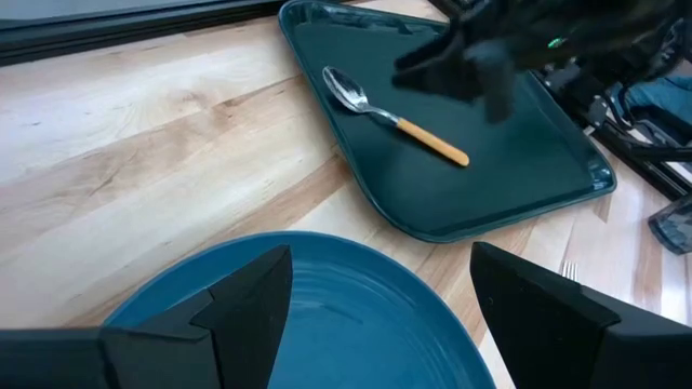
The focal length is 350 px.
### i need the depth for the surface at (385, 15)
52.9 cm

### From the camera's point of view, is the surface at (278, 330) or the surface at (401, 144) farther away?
the surface at (401, 144)

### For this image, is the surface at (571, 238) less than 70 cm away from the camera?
yes

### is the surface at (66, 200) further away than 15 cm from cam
yes

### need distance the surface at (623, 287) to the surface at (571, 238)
7.9 cm

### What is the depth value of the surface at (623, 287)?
41.1 cm

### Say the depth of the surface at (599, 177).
50.8 cm

